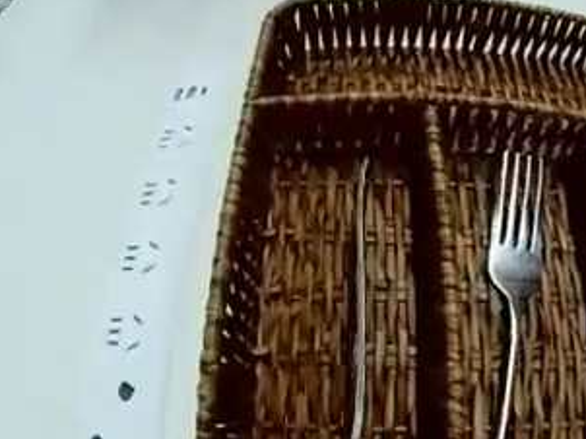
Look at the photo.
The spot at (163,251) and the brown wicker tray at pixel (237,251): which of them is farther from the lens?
The spot at (163,251).

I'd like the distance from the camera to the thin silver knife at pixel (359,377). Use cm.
16 cm.

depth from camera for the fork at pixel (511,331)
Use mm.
155 mm.

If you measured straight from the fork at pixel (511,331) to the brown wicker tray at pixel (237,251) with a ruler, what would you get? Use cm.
12 cm.

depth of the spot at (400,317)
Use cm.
17 cm.

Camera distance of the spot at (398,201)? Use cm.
19 cm.

